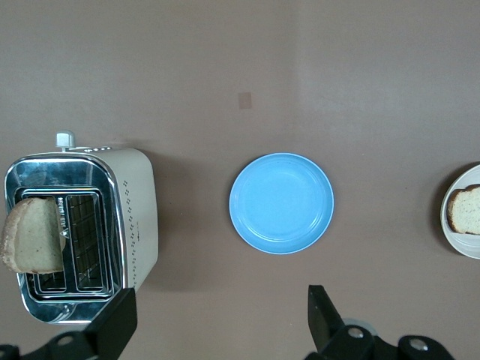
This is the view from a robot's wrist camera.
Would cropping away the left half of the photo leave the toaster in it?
no
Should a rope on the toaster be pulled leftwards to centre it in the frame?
no
